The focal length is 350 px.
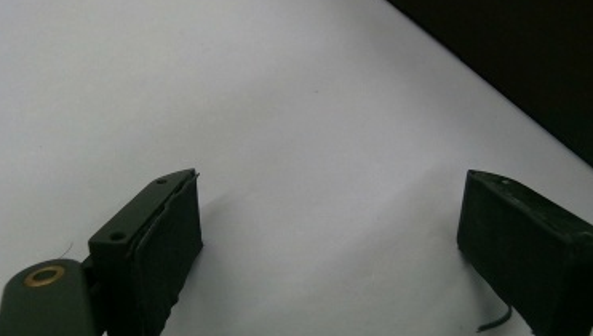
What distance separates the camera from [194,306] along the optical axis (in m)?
0.095

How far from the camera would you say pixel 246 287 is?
0.096 meters

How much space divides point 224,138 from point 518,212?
8.6 centimetres

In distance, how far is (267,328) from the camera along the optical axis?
92mm

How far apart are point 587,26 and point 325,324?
0.103m

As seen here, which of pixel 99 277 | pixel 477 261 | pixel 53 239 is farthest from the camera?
pixel 53 239

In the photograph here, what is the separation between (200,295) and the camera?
0.096 meters

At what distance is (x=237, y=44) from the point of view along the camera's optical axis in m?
0.134

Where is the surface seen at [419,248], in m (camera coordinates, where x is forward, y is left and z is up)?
(0.100, -0.036, -0.023)

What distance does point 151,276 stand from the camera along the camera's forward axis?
2.56 inches

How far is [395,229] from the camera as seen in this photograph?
0.103m

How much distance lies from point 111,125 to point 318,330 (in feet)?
0.312

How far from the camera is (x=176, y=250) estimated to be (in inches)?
3.01

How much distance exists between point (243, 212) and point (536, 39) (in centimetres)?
10.1

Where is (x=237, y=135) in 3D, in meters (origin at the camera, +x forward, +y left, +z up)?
(0.117, 0.020, 0.011)

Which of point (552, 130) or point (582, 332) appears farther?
point (552, 130)

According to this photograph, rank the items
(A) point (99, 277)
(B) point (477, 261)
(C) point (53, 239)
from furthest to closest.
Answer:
(C) point (53, 239)
(B) point (477, 261)
(A) point (99, 277)

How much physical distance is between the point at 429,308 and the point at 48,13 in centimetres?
17.9

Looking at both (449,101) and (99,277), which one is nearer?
(99,277)

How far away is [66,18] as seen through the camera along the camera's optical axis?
14.2 cm

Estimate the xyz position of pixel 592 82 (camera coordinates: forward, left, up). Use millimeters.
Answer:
(95, -82, 24)

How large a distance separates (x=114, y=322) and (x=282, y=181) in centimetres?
6.0

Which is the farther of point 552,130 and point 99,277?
point 552,130
